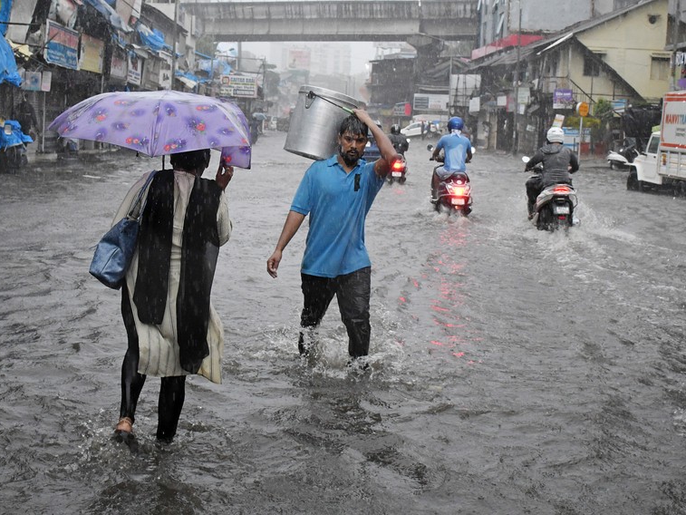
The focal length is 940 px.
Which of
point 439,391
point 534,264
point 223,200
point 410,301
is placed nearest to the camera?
point 223,200

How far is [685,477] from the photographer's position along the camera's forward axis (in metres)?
4.36

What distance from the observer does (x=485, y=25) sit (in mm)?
72164

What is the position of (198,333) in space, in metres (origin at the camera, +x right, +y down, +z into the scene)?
(-0.63, 0.33, 4.14)

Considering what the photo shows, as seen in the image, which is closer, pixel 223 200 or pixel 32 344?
pixel 223 200

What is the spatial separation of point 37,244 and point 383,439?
730cm

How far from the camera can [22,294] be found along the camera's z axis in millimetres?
8109

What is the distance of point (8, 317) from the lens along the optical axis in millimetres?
7175

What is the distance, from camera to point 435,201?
48.7ft

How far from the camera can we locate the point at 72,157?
2951cm

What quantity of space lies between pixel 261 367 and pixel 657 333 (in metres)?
3.23

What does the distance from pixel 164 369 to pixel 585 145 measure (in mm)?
41936

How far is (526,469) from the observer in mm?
4407

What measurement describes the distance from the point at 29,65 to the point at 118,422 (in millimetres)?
22911

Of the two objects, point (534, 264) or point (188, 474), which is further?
point (534, 264)

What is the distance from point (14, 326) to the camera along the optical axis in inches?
271

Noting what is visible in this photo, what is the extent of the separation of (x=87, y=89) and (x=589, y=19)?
34.0 metres

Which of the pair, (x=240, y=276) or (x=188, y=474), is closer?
(x=188, y=474)

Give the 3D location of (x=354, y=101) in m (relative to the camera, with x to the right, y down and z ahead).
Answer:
(0.07, -0.98, 5.93)

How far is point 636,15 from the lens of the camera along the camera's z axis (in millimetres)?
47342

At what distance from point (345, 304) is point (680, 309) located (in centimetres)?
409

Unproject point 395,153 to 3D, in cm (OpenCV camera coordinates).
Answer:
(28, -56, 508)

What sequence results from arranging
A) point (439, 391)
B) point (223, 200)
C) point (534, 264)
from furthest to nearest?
1. point (534, 264)
2. point (439, 391)
3. point (223, 200)
